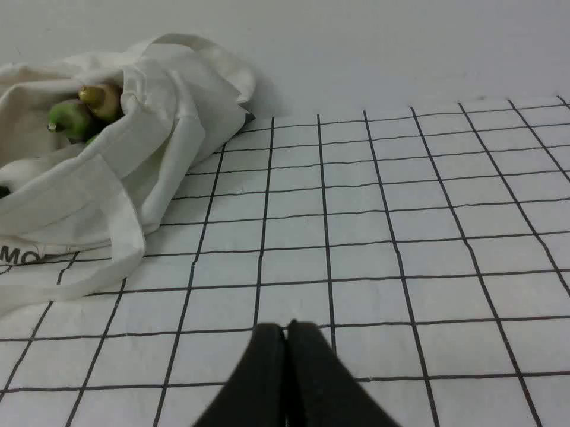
- What's the camera depth reading for the bag at (72, 184)? Roughly is fine.
- approx. 35 centimeters
- Let me know the depth of the point at (352, 38). Roughly is fine.
- approx. 53 centimeters
- If I'm looking through this camera, how far away is the point at (377, 145)? Roughly is fine.
- approx. 49 centimeters
- Can you estimate how far the point at (561, 342) is from the bag at (72, 184)? Roughly is fine.
- approx. 31 centimeters
- Taking the point at (561, 342) as the closer one, how much farther is the point at (298, 286)? Roughly is fine.
- approx. 5 centimeters
